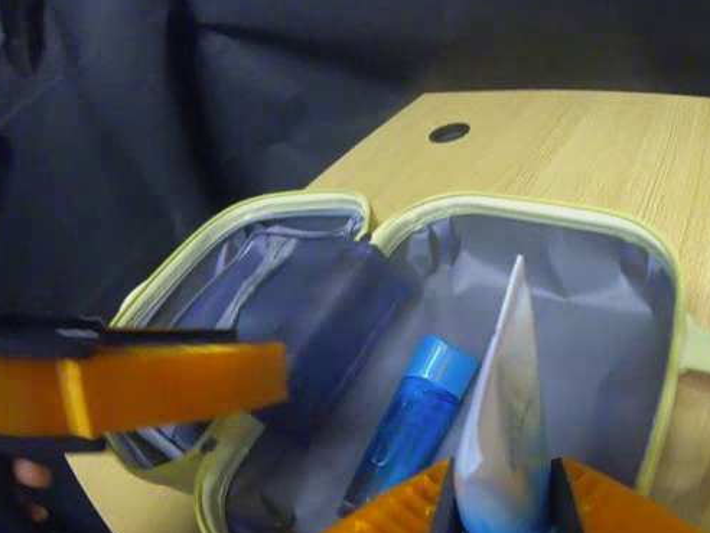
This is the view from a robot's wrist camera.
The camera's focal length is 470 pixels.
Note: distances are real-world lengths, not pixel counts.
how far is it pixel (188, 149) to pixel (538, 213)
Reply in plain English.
A straight line from pixel (188, 149) to pixel (538, 213) would be 0.742 m long.
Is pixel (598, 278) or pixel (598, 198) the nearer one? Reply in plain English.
Comparing how far pixel (598, 278) and pixel (598, 198) are from the camera, the nearer is pixel (598, 278).
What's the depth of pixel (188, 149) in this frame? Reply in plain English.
The range from the camera to pixel (188, 149) is 0.835 m.
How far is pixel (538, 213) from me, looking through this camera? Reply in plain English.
The distance between the lens and pixel (538, 213) is 0.288 m.
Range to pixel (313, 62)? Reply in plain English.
Looking through the camera, pixel (313, 62) is about 0.726 m away.
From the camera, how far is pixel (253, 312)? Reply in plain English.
In camera coordinates, pixel (253, 312) has a depth of 0.375 m.
